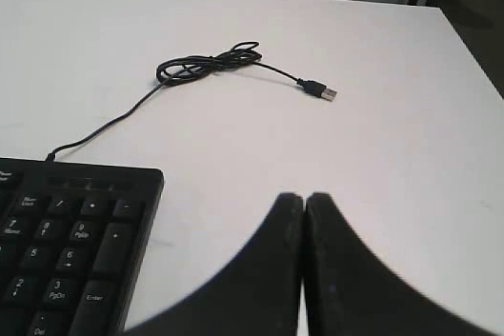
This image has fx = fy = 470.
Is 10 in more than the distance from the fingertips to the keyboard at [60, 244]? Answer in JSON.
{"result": true}
